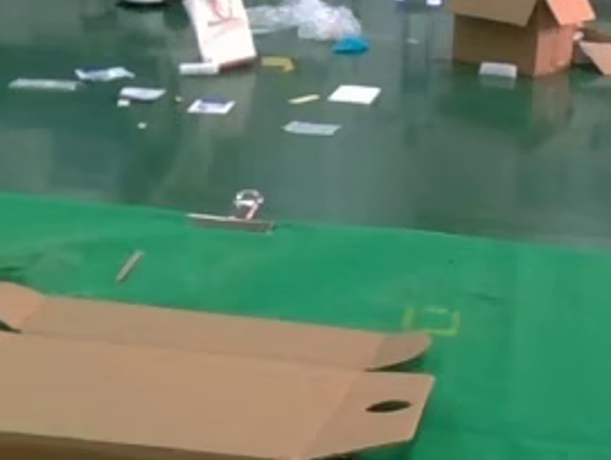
(1) What's the distance to pixel [253, 260] from the camera position? (in meters) No need to be exact.
Solution: 0.7 metres
(2) depth from camera for pixel [174, 1]
(in meters) No need to be exact.
Solution: 5.4 metres
(3) Of pixel [68, 420] and pixel [384, 55], which has the smaller depth?
Solution: pixel [68, 420]
(4) Pixel [307, 129] nearer to the lens than pixel [163, 14]? (yes/no)
Solution: yes
(5) depth of pixel [596, 66]
(in meters) No need to be exact.
Solution: 4.3 metres
(6) How much distance lies between pixel [174, 1] and pixel [384, 55], point to point? (in meters) No need to be exact.
Solution: 1.5 metres
